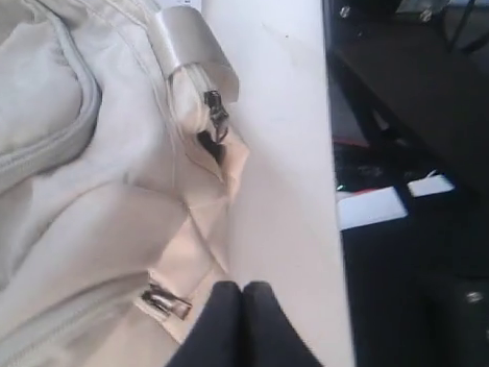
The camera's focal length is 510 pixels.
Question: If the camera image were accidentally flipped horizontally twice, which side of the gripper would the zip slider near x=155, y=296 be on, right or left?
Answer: left

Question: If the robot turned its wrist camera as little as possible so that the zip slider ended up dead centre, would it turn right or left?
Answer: left

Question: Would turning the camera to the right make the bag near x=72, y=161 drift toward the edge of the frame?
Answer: yes

